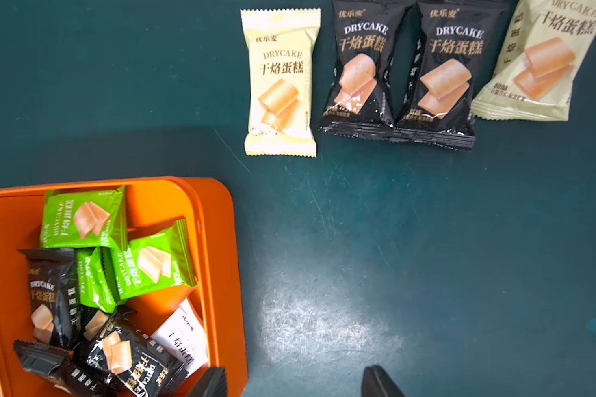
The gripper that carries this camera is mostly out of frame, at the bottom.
How deep is the black packet near column 459, row 16 relative to the fingertips, in the gripper's pointing direction?
Answer:
Looks like 14.9 cm.
How deep is the pale yellow packet near column 556, row 21 relative to the fingertips, in the gripper's pointing direction?
Answer:
Looks like 13.9 cm.
Lining up with the black packet near column 459, row 16 — what's the left/right and up/down move for the gripper?
Answer:
11.1 cm right and 12.5 cm up to line up with the black packet near column 459, row 16.
